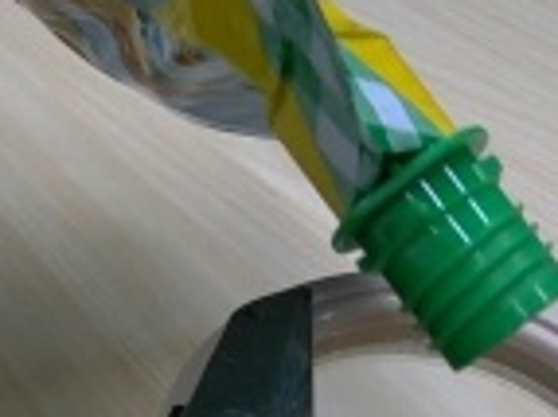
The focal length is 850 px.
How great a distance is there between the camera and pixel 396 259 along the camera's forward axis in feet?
0.32

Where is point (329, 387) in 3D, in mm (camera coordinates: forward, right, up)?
(246, 15, -53)

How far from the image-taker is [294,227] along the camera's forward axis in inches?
12.21

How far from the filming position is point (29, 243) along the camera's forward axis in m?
0.29

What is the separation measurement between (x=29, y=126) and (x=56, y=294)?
0.10 meters

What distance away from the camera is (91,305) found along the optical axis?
269 mm

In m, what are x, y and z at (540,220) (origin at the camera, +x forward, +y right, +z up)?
(0.325, 0.103, -0.004)

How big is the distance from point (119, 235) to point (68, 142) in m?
0.06

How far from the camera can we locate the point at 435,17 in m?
0.48

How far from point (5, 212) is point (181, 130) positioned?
3.28 inches

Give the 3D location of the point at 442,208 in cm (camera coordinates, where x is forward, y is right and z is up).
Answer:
(9.5, 1.9, 0.0)

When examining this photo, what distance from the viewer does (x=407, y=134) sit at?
9.9cm

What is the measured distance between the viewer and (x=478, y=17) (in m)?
0.49

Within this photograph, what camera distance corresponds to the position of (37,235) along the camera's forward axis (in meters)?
0.30

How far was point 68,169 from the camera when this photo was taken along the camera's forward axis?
0.33 meters
